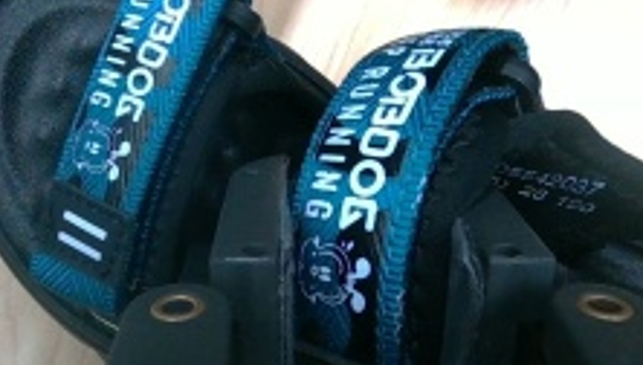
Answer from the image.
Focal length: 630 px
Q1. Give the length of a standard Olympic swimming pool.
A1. 50 metres

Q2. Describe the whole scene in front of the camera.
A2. Black footwear with teal straps bearing white lettering and a cartoon face lies on a pale wood-look surface. Dark gripper parts with brass-coloured rings reach in from the bottom of the view.

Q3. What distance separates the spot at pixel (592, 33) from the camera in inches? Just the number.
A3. 10.7

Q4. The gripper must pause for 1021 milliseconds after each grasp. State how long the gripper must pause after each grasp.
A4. 1021 milliseconds

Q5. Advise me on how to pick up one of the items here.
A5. Grip it gently by its sturdy strap and lift slowly so it doesn't twist.

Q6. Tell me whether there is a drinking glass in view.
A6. No, there isn't.

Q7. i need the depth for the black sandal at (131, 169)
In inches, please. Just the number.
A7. 4.5

